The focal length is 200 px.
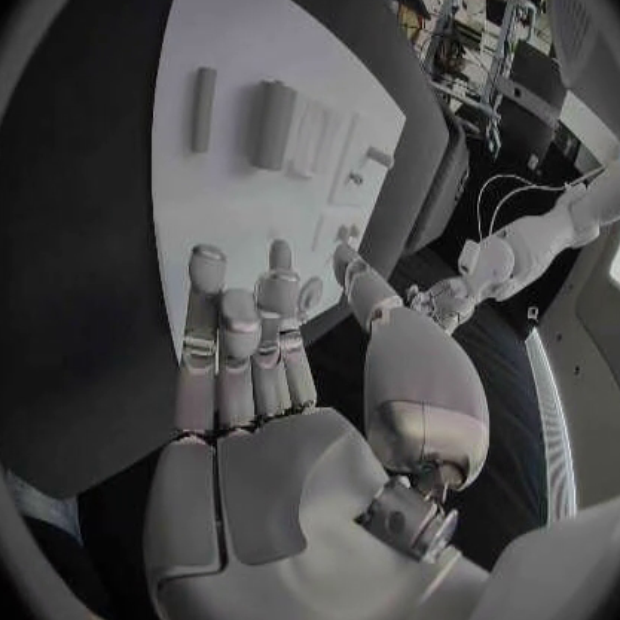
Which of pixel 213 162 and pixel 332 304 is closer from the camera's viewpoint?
pixel 213 162

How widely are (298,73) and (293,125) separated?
0.142 ft

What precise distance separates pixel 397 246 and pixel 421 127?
0.37m

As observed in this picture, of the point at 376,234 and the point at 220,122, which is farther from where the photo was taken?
the point at 376,234

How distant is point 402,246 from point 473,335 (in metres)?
1.74

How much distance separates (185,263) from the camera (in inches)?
6.98

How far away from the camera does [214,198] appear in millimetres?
164

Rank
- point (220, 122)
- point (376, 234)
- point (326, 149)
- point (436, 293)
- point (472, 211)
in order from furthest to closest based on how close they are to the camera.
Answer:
point (472, 211)
point (376, 234)
point (436, 293)
point (326, 149)
point (220, 122)

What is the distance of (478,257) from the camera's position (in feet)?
0.99

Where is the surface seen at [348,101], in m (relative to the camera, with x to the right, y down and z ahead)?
(0.046, -0.205, 0.192)

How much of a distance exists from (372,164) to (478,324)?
2455mm

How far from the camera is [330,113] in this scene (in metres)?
0.19

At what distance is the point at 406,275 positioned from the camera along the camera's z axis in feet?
6.37

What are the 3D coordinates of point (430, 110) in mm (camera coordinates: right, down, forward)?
(287, -381, 333)

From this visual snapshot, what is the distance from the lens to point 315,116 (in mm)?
178

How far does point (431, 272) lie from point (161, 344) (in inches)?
107.94

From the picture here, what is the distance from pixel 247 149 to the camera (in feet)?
0.52

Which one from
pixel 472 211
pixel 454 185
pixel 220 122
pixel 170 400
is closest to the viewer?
pixel 220 122

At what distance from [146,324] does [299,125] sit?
23.1cm

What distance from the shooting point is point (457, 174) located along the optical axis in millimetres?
981

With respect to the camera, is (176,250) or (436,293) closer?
(176,250)

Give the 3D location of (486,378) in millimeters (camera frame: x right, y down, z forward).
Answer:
(1552, 512, 1327)

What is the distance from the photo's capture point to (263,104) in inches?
4.84
